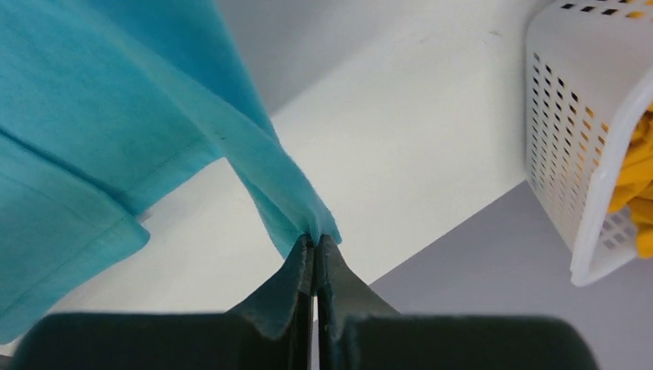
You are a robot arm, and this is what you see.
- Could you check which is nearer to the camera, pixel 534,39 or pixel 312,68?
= pixel 312,68
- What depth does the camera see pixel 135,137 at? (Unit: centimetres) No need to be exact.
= 20
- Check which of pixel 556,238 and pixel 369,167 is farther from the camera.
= pixel 556,238
